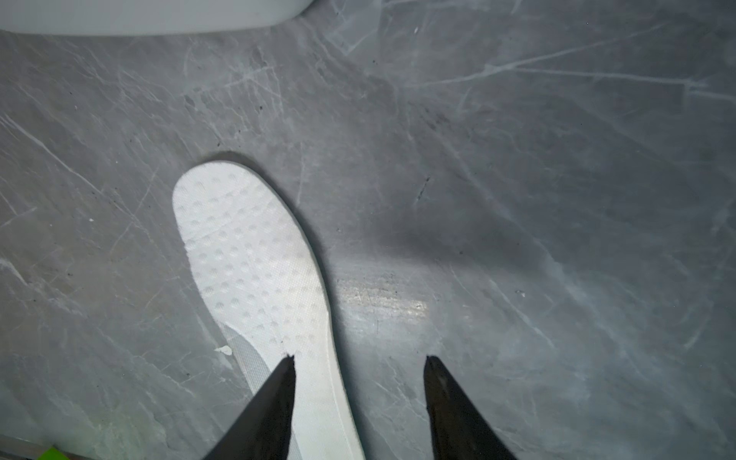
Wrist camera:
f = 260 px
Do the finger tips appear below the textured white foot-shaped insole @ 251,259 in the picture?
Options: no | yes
yes
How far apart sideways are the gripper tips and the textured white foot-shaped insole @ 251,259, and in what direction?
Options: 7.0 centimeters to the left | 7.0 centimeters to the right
7.0 centimeters to the left
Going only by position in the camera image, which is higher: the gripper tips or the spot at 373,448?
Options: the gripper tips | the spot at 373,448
the gripper tips
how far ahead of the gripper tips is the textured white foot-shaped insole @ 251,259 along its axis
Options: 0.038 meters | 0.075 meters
0.075 meters
